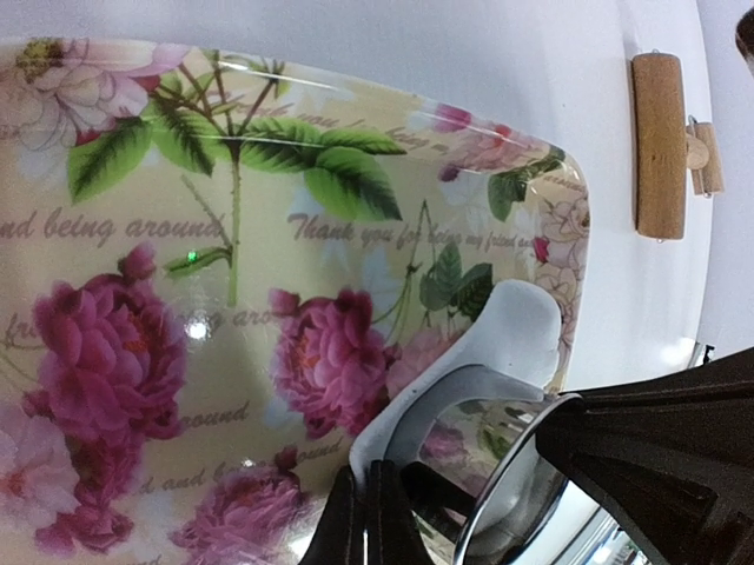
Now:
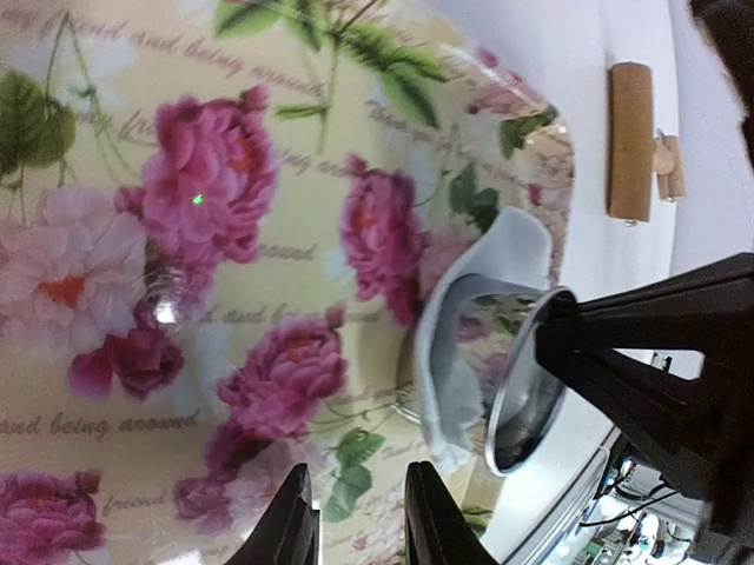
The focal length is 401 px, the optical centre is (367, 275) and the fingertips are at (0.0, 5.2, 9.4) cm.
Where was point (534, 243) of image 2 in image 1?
[538, 317]
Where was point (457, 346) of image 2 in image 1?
[433, 462]
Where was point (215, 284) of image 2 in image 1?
[143, 461]
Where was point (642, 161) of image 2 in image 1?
[673, 171]
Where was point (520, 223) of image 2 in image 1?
[518, 299]
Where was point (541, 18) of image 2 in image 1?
[542, 21]
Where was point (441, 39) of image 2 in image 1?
[382, 110]
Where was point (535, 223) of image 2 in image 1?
[538, 292]
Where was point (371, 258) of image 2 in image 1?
[320, 396]
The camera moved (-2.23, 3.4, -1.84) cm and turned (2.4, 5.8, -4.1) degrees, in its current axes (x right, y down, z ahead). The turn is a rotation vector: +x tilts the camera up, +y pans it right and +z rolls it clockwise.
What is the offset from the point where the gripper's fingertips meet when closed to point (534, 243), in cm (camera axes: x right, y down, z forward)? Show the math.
In image 1: (538, 317)
Lens distortion: small
With the camera's turn undone = (538, 317) rotated by (-2.4, -5.8, 4.1) degrees = (489, 343)
Shift in y = 343 - 243 = 100 px
Pixels from centre = 343 - 275 = 68 px
Depth = (focal length × move down - pixels from centre × move ahead) / shift = (401 × 3.4 - 68 × (-1.84)) / 100 = (1363.4 - (-125.12)) / 100 = 1488.52 / 100 = 14.9 cm
Right of the camera ≈ 6.6 cm
Down from the camera ≈ -1.3 cm
Offset = (right, down, depth) - fingertips = (6.6, -1.3, 14.9) - (0.0, 5.2, 9.4) = (6.6, -6.5, 5.5) cm
Would closing now pinch that exact spot? no
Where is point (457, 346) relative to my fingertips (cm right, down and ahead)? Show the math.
In image 1: (433, 462)
Lens distortion: too large to triangulate
Depth by eye ≈ 10.8 cm
Right of the camera = (x - centre x) × depth / focal length = (457 - 367) × 10.8 / 401 = 2.4 cm
Down from the camera = (y - centre y) × depth / focal length = (346 - 275) × 10.8 / 401 = 1.9 cm
Offset = (right, down, depth) - fingertips = (2.4, 1.9, 10.8) - (0.0, 5.2, 9.4) = (2.4, -3.3, 1.4) cm
Would closing now pinch that exact spot? no
